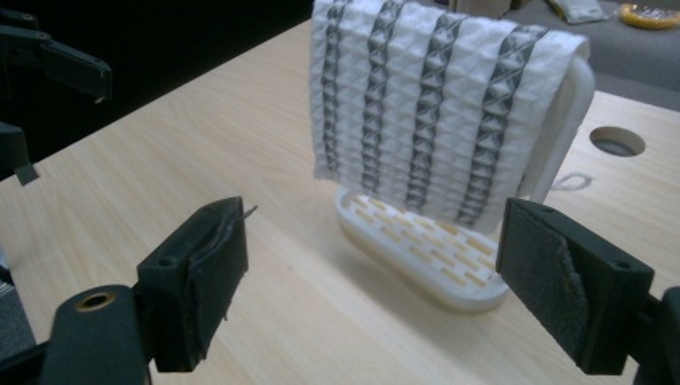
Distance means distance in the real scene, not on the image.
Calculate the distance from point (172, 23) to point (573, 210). roughly 117 centimetres
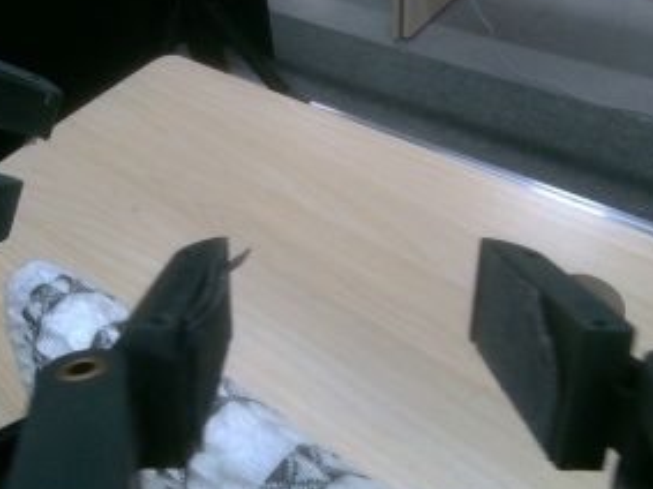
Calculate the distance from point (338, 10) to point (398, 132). roughly 76 centimetres
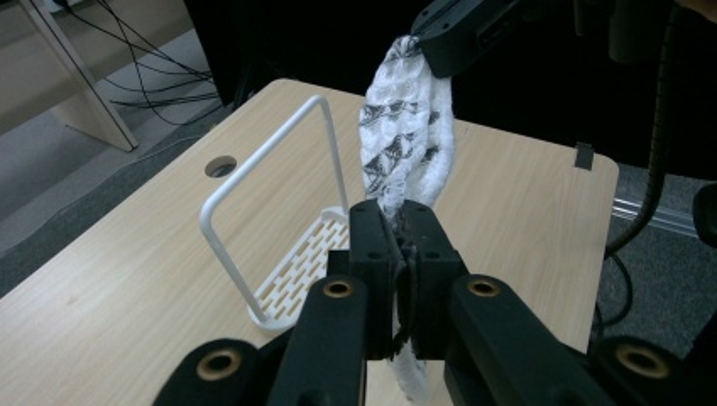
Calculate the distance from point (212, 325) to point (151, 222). roughly 19 centimetres
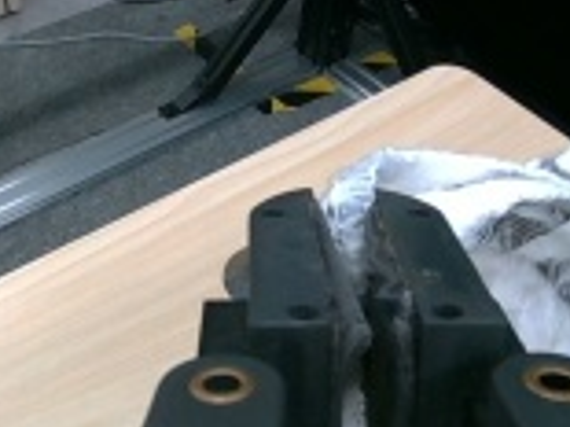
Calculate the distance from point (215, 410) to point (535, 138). roughly 51 centimetres
